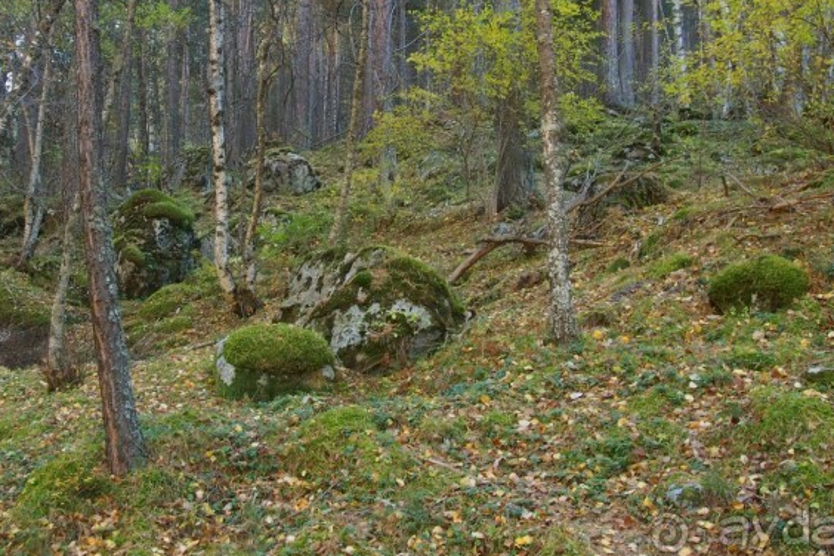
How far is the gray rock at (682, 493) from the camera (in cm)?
422.9
